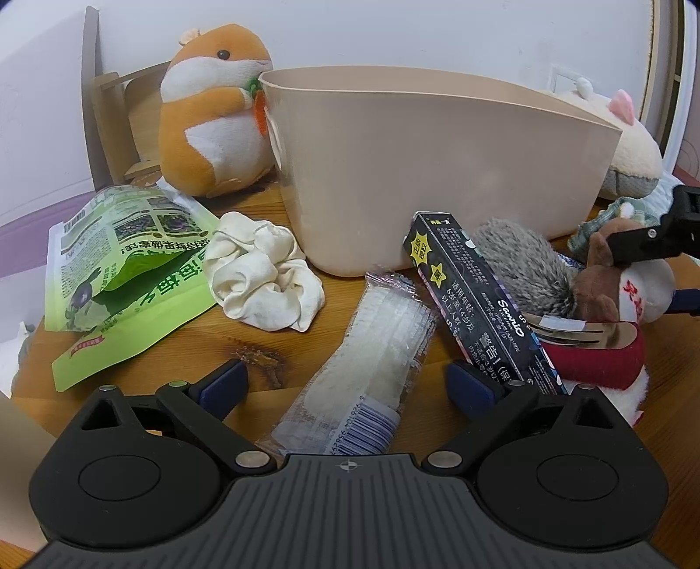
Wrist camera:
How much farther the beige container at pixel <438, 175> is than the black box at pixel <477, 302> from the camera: 2.7 cm.
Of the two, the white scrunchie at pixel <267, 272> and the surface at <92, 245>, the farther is the surface at <92, 245>.
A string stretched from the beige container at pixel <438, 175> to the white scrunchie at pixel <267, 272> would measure 10.2 cm.
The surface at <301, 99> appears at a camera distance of 12.8 cm.
